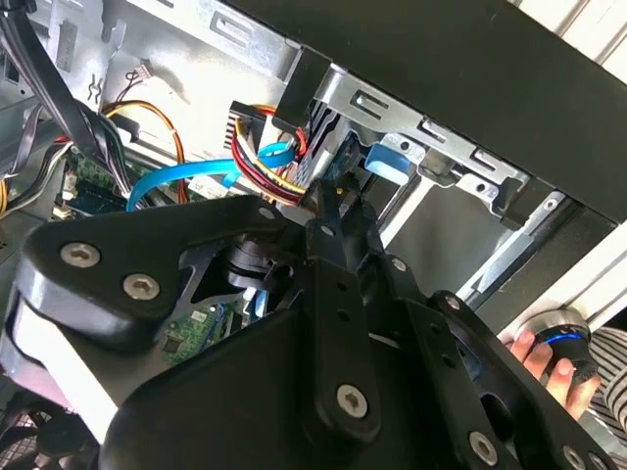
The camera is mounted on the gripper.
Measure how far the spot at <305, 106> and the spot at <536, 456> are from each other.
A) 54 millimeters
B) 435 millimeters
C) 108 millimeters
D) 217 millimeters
C
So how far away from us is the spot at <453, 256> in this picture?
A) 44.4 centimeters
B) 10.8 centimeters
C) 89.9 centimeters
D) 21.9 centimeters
D
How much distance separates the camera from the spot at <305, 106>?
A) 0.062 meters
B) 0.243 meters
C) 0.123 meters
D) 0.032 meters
C
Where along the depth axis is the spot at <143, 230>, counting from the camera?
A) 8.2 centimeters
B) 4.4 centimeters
A
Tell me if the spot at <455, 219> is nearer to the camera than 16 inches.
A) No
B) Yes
B
